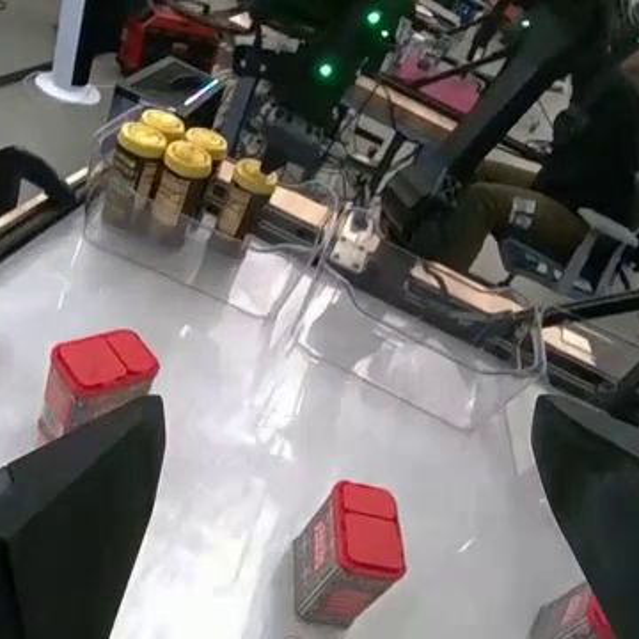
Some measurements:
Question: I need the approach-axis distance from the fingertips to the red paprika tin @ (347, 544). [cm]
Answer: 19.6

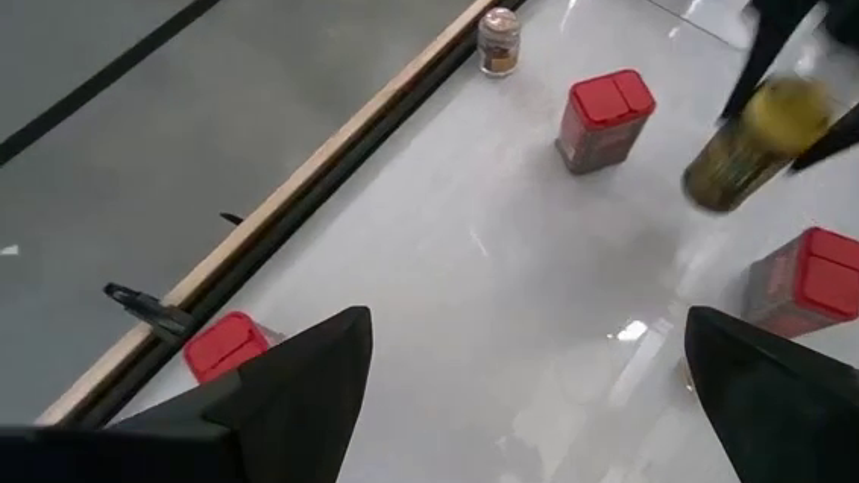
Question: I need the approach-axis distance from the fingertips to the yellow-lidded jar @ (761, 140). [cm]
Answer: 20.2

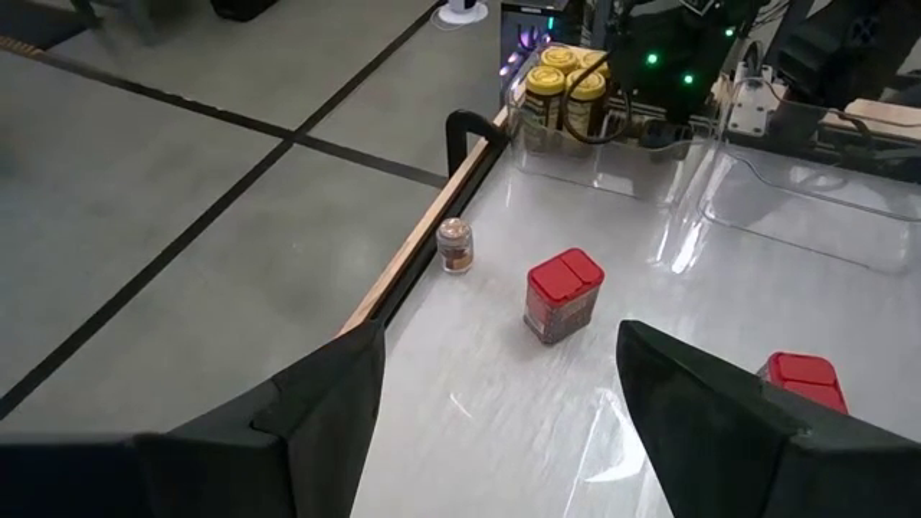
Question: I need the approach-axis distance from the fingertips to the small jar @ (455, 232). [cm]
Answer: 39.8

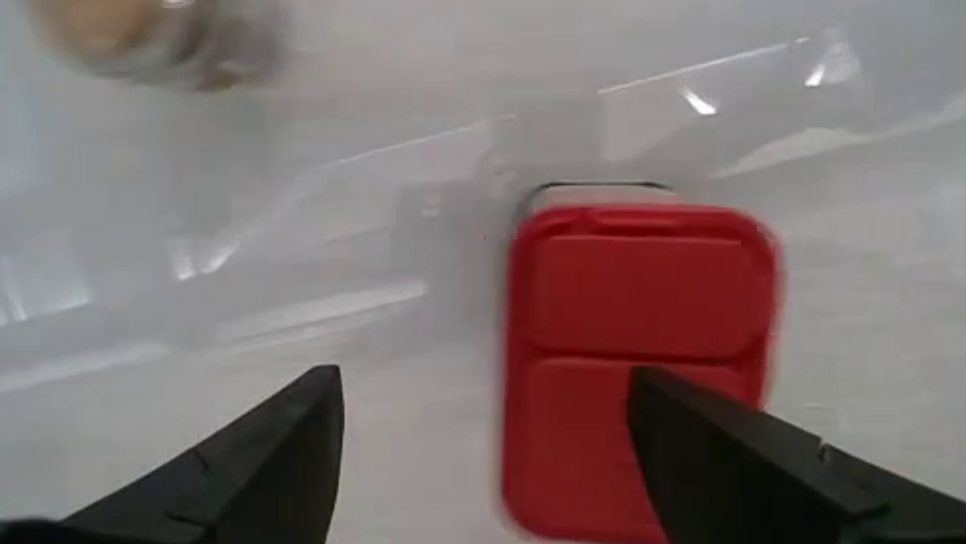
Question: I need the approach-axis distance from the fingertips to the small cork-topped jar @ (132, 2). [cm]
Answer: 6.2

